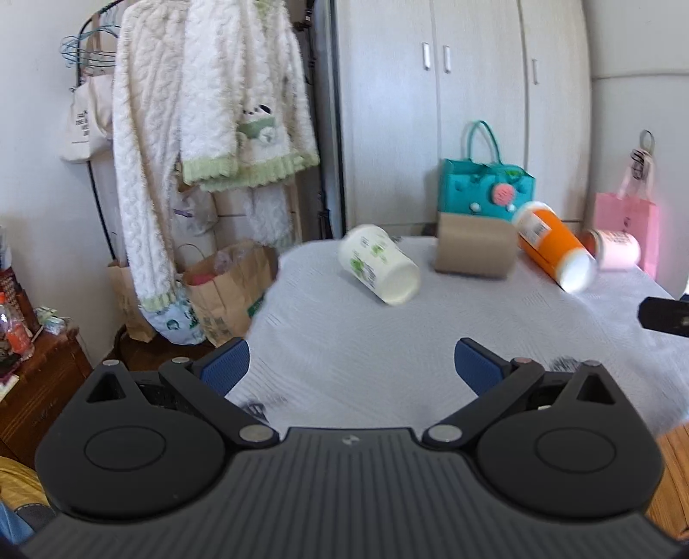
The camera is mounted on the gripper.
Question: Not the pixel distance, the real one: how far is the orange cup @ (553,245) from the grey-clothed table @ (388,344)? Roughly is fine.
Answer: 258 millimetres.

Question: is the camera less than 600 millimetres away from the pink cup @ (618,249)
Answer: Yep.

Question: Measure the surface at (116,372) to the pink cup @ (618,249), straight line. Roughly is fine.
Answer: 560 millimetres.

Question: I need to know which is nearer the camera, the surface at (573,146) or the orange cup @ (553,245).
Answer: The orange cup @ (553,245).

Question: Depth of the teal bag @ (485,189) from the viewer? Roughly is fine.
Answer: 855 millimetres.

